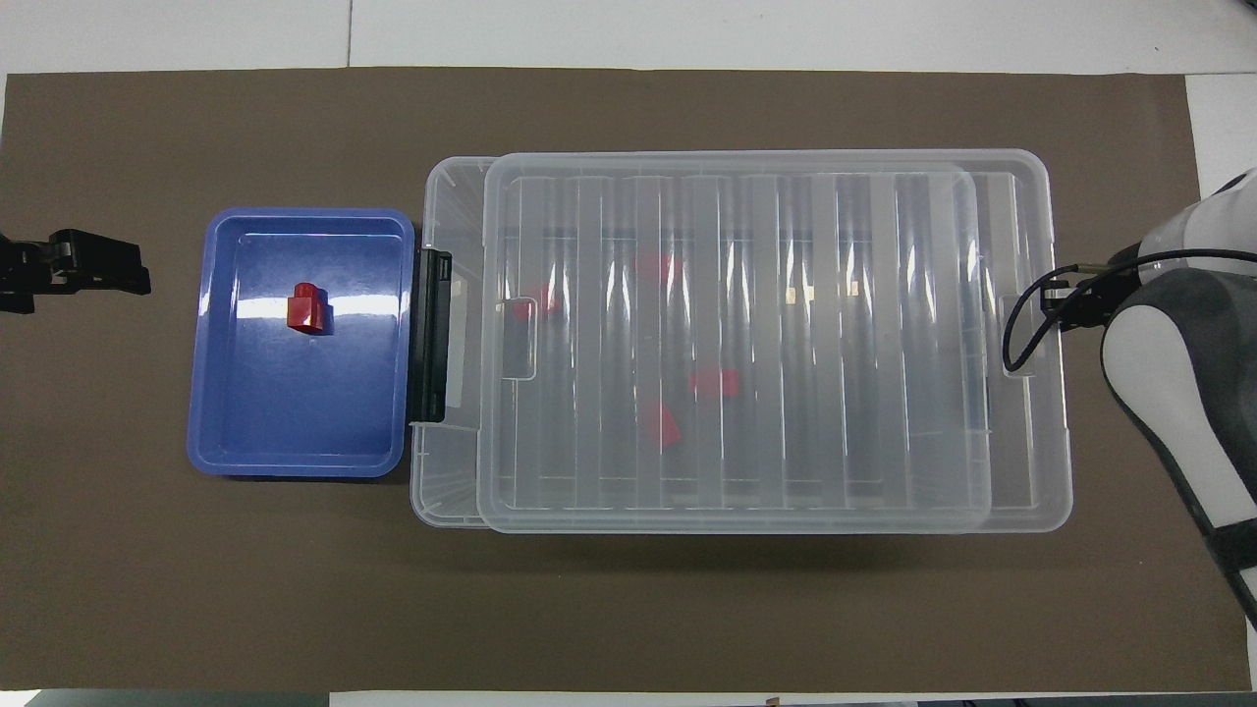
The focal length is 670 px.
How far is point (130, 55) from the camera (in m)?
0.92
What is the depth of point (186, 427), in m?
0.83
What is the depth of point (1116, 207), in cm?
88.0
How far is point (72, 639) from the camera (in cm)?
81.5
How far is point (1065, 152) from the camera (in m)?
0.88
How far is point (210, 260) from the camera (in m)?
0.84
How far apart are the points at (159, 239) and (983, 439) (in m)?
1.01
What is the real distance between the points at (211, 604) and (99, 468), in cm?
22.5
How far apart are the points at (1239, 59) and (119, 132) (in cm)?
150.0
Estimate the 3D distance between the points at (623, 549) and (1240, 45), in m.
1.06
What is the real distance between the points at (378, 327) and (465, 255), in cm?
14.3
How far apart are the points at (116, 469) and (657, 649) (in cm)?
71.0
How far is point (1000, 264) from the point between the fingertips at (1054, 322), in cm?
8.8
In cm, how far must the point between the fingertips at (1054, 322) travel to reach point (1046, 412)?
10.5
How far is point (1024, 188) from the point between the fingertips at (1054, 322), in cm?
14.3
